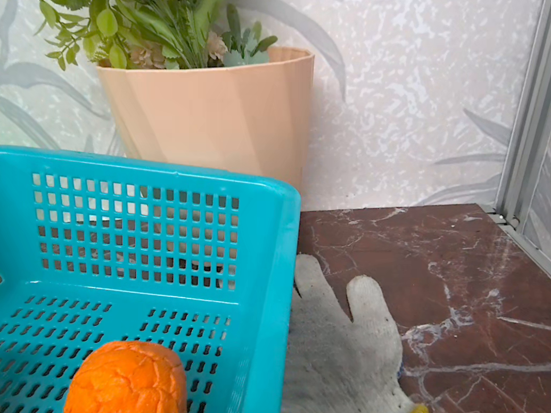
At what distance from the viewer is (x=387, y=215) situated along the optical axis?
17.73 inches

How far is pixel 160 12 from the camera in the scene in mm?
320

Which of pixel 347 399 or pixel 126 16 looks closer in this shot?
pixel 347 399

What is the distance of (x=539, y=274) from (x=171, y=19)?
16.07 inches

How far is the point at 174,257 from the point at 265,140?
0.398 ft

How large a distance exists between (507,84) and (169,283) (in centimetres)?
46.1

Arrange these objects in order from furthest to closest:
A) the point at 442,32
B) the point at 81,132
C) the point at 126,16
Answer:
1. the point at 81,132
2. the point at 442,32
3. the point at 126,16

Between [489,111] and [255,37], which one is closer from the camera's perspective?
[255,37]

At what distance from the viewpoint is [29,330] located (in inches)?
11.05

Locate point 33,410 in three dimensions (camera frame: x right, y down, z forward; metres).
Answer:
(-0.146, 0.117, 0.229)

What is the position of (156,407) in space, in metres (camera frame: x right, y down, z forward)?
(-0.058, 0.093, 0.179)

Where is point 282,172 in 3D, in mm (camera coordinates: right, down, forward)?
(8, -30, 349)

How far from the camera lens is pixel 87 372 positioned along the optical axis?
188 millimetres

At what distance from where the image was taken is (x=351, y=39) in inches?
17.04

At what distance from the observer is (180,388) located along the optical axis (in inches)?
7.64

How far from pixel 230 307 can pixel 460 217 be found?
0.312 metres

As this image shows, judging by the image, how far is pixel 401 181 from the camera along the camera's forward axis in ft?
1.633

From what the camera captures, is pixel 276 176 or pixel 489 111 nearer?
pixel 276 176

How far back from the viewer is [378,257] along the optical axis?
375mm

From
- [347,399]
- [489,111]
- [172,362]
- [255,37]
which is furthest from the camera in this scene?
[489,111]

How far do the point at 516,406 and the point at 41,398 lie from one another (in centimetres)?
30.6

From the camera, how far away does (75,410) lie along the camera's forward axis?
0.585 ft

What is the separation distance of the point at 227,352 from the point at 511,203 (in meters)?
0.439
